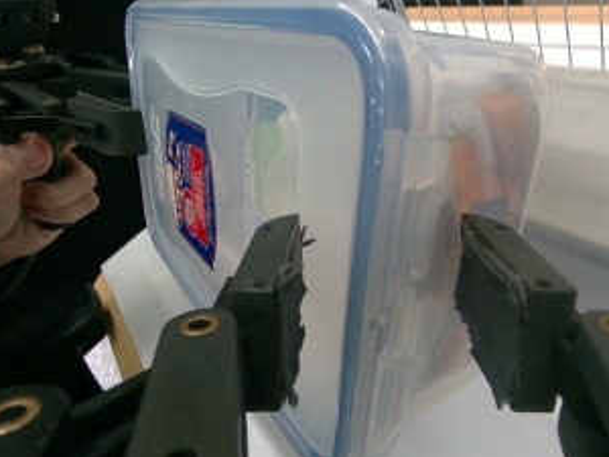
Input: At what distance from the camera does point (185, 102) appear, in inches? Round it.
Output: 8 inches.
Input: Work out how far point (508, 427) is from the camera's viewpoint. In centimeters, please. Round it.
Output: 22 centimeters.
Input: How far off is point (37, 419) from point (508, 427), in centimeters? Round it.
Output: 23 centimeters.
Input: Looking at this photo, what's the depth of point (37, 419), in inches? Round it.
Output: 2 inches.
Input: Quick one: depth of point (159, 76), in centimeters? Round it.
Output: 23 centimeters.
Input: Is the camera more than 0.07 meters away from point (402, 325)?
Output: Yes.
